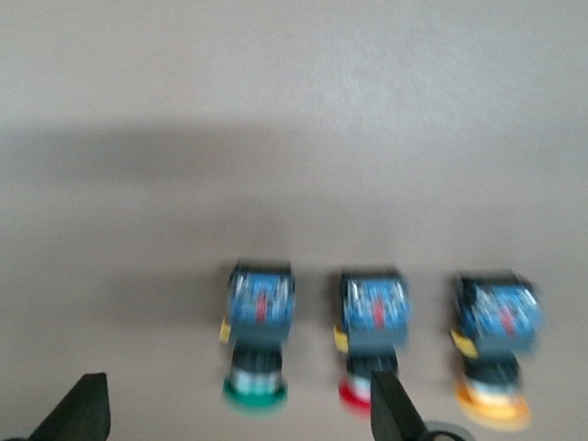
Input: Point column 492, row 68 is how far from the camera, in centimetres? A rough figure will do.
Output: It's about 24 cm away.
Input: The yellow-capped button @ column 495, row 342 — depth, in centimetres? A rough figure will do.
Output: Roughly 24 cm.
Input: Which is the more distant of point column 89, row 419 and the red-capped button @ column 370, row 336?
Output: the red-capped button @ column 370, row 336
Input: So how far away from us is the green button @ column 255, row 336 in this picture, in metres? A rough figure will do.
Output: About 0.24 m from the camera.
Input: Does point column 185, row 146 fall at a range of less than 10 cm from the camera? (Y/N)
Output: N
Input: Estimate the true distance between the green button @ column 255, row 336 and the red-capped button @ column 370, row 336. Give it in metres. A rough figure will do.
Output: ~0.06 m
